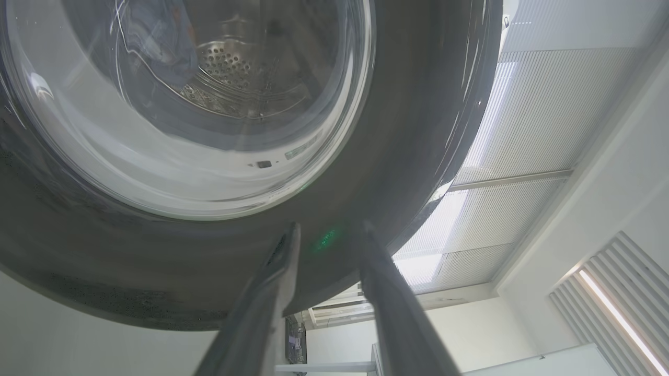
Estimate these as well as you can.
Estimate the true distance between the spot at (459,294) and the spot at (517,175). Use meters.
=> A straight line from the spot at (459,294) to the spot at (517,175) would be 1.063 m long.
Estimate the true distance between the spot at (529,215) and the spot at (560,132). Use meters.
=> A straight line from the spot at (529,215) to the spot at (560,132) would be 0.544 m long.
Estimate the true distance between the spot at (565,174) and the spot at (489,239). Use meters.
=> A straight line from the spot at (565,174) to the spot at (489,239) would be 0.563 m long.
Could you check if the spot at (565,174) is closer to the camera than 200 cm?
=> Yes
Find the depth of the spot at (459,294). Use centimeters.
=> The distance from the camera to the spot at (459,294) is 192.1 cm.
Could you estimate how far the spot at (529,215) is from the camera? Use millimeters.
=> The camera sees the spot at (529,215) at a depth of 1520 mm.
